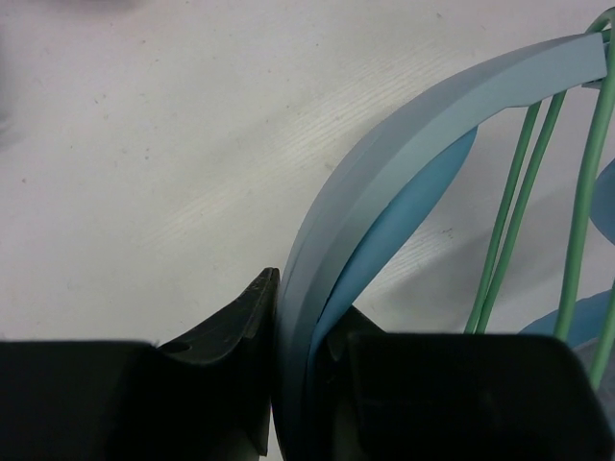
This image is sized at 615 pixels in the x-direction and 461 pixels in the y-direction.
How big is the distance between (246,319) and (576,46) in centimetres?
9.3

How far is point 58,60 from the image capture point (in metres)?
0.291

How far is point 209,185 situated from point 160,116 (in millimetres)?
66

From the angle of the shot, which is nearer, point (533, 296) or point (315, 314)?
point (315, 314)

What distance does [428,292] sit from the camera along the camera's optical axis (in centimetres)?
30.7

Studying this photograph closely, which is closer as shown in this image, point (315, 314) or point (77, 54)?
point (315, 314)

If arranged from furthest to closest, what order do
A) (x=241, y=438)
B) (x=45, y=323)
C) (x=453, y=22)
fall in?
(x=45, y=323) → (x=453, y=22) → (x=241, y=438)

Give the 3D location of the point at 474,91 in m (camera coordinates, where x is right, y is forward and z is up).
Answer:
(0.033, 0.074, 0.029)

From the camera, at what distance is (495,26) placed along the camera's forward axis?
0.289 m

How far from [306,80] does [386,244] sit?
9.56 inches

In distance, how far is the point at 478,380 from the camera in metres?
0.031

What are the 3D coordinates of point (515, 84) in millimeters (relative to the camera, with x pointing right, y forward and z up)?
(41, 75, 31)

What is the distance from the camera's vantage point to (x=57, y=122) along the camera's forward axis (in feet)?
0.967

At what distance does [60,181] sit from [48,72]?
8.6cm

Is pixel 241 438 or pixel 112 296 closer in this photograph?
pixel 241 438

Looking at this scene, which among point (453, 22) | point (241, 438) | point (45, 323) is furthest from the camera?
point (45, 323)

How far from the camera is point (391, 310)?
0.308 metres

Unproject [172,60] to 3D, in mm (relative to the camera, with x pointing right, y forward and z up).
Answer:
(-107, 291, 137)

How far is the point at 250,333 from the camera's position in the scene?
0.272 ft

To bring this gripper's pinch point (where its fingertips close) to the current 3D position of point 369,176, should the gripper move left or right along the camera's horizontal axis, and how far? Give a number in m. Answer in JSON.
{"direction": "right", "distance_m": 0.018}

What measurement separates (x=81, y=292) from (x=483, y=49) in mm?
377

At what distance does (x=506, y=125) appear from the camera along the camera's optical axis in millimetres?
295

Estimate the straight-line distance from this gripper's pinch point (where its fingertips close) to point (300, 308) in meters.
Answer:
0.066

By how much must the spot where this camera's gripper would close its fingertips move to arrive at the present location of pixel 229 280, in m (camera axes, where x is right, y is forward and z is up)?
(-0.060, 0.156, -0.021)

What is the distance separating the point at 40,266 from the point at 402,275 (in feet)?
0.971

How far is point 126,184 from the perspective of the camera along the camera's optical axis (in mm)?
299

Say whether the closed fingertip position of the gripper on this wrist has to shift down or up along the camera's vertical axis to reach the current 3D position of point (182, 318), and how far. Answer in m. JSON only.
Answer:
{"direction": "down", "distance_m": 0.052}
